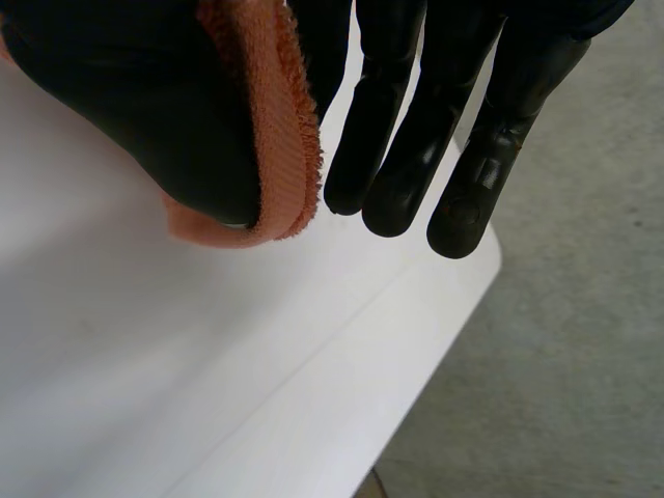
Q1. Find the depth of point [621, 48]. Report lengths in m. Digits only.
A1. 0.548

Q2. Which of point [573, 394] or point [243, 336] is the shorter distance from the camera?
A2. point [243, 336]

Q3. Find which of point [255, 273] and point [404, 395] lies farther from the camera.
A3. point [404, 395]

Q4. Does point [623, 455] fall at a range of less than 2 m from the camera?
A4. yes

Q5. Checking: how far is point [404, 395] from point [623, 455]? Report lengths in m. Digits only.
A5. 0.626

Q6. what's the real distance point [255, 273] to point [117, 329]
Report lengths in m. Digits only.
A6. 0.119

